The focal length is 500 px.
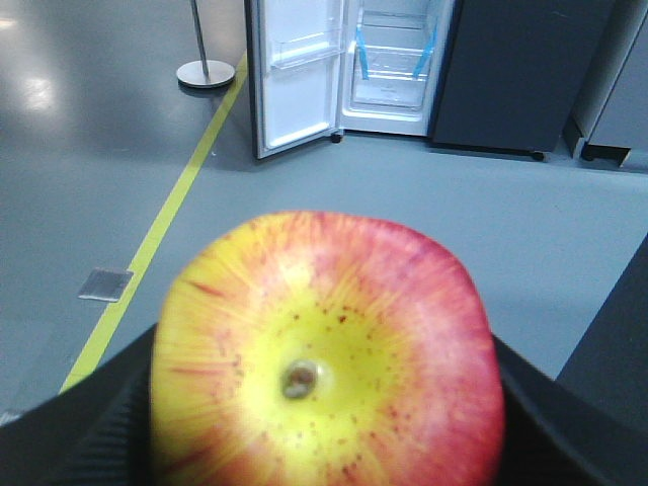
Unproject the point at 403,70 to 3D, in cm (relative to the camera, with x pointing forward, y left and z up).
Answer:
(199.8, -32.3, 63.1)

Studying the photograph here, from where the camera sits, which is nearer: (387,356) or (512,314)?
(387,356)

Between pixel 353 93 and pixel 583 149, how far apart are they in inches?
37.95

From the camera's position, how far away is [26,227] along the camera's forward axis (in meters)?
1.65

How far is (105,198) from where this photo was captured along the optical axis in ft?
5.80

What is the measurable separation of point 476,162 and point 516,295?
702 millimetres

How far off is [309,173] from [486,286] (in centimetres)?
77.9

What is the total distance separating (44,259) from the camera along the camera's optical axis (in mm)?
1534

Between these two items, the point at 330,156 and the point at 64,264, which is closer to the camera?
the point at 64,264

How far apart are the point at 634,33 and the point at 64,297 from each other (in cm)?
200.4

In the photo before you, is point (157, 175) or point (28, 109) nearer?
point (157, 175)

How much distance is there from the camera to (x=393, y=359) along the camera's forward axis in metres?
0.09

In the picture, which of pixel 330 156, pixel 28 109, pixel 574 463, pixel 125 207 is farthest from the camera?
pixel 28 109

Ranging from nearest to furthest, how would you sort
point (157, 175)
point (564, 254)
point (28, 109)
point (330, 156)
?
point (564, 254)
point (157, 175)
point (330, 156)
point (28, 109)

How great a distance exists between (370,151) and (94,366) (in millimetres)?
1283

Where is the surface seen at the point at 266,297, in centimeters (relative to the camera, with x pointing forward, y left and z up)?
(8.8, 1.0, -1.2)

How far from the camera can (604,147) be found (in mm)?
2019

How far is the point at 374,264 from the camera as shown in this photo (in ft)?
0.30

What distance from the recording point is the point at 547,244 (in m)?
1.66

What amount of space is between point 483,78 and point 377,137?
486 millimetres

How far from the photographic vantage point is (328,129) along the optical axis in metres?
2.03

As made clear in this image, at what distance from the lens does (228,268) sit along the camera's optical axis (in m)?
0.09

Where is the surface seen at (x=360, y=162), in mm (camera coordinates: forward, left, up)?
(1986, -153, 262)
